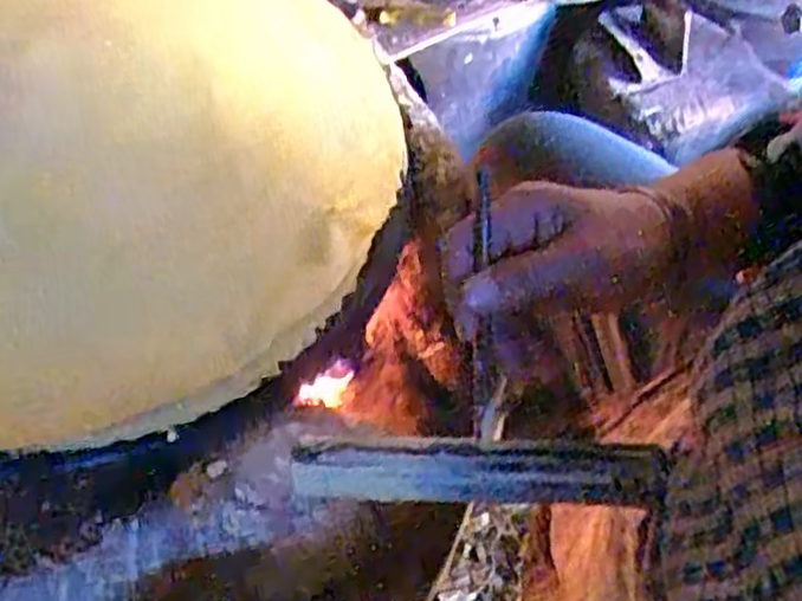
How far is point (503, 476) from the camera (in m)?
0.39
